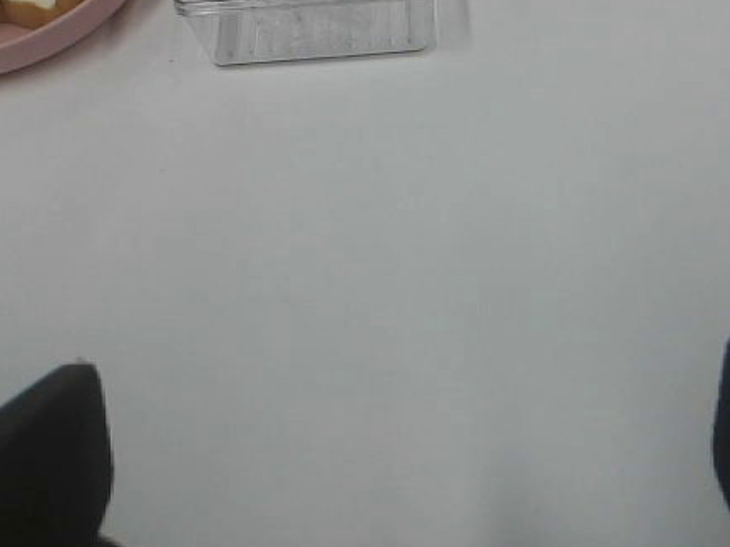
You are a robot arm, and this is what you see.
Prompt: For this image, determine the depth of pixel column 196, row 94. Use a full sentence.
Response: Measured from the camera, pixel column 196, row 94 is 43.2cm away.

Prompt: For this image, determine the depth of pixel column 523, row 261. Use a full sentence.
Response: Measured from the camera, pixel column 523, row 261 is 36.3cm away.

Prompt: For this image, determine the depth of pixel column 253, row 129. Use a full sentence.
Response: Measured from the camera, pixel column 253, row 129 is 41.7cm away.

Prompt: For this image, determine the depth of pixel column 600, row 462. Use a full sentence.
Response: Measured from the camera, pixel column 600, row 462 is 32.0cm away.

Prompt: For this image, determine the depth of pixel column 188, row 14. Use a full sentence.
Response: Measured from the camera, pixel column 188, row 14 is 40.2cm away.

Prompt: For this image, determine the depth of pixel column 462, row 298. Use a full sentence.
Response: Measured from the camera, pixel column 462, row 298 is 35.8cm away.

